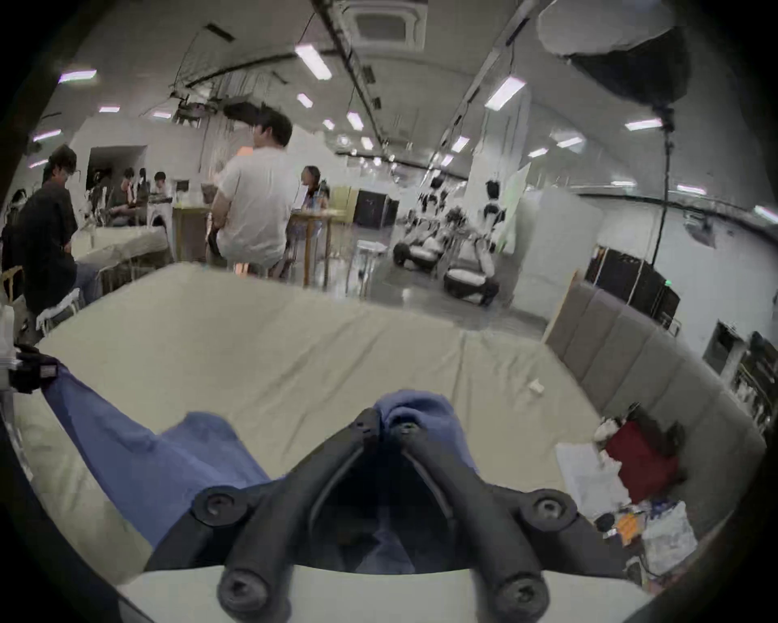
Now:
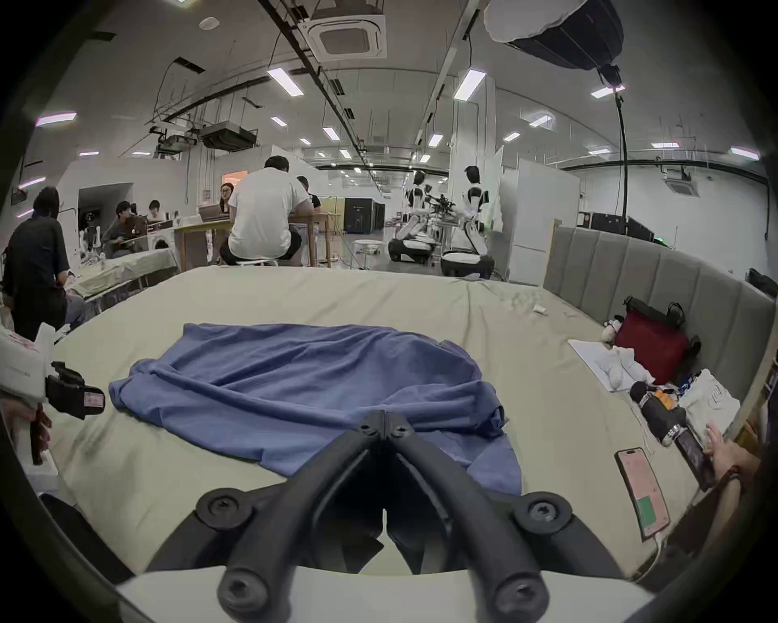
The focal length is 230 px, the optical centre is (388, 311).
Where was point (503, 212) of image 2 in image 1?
[517, 233]
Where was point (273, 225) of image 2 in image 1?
[266, 224]
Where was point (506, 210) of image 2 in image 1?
[521, 231]
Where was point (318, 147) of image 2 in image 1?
[340, 133]
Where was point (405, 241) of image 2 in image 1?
[412, 247]
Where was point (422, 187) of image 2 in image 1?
[438, 194]
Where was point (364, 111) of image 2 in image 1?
[392, 103]
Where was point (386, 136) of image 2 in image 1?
[411, 132]
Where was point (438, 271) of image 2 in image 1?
[440, 285]
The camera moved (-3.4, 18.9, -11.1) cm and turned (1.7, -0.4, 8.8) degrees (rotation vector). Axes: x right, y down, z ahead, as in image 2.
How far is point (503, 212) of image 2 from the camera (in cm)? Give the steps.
Same point in image 1: (517, 233)
Lens distortion: too large to triangulate
Estimated depth ≈ 307.3 cm
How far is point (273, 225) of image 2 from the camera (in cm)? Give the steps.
Same point in image 1: (266, 224)
Lens distortion: too large to triangulate
Estimated depth ≈ 129.0 cm
